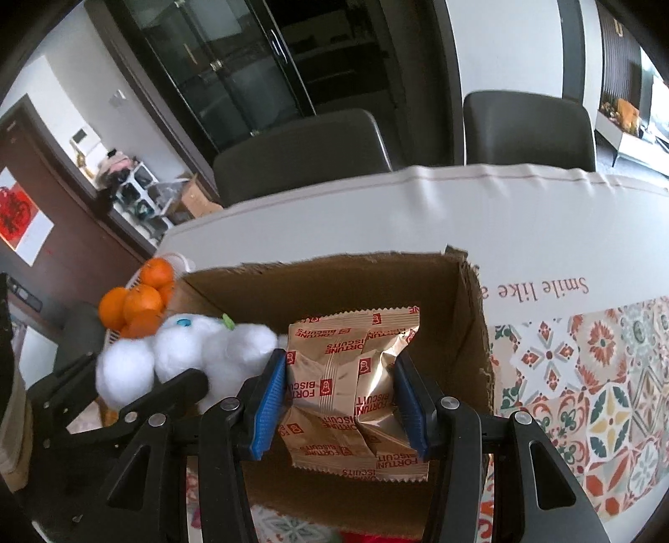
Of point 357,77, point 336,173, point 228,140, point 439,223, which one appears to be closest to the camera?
point 439,223

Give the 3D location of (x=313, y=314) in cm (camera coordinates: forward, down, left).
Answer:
(22.0, 2.3, 2.1)

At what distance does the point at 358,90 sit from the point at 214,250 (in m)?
2.735

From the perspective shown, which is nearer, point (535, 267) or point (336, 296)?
point (336, 296)

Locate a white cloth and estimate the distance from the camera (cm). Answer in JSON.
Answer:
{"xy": [418, 209], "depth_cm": 36.2}

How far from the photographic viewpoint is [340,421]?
88 millimetres

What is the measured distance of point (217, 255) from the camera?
45.2cm

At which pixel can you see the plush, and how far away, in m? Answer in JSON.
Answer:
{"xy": [176, 355], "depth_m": 0.111}

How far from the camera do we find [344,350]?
0.344 ft

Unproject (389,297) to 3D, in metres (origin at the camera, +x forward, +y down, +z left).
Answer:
(0.181, 0.007, -0.036)

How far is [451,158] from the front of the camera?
1.188m

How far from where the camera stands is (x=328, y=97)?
2280 mm

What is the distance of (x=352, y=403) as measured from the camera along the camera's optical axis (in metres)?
0.088

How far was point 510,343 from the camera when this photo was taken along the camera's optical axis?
9.03 inches

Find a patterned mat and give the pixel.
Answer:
(594, 368)

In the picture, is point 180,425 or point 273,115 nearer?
point 180,425

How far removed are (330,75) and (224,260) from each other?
2732 mm

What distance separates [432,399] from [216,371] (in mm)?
101

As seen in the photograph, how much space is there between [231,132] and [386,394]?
5.257 feet

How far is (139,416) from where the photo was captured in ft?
0.258
